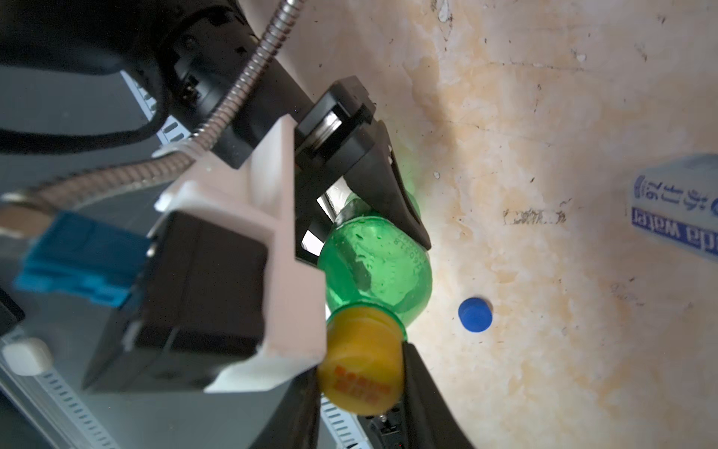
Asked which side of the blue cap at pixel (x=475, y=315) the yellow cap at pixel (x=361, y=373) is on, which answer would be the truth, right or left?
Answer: left
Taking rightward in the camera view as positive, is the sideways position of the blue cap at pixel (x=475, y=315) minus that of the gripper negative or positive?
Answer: positive
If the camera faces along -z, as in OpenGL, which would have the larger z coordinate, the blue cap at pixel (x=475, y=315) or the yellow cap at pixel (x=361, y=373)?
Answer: the yellow cap
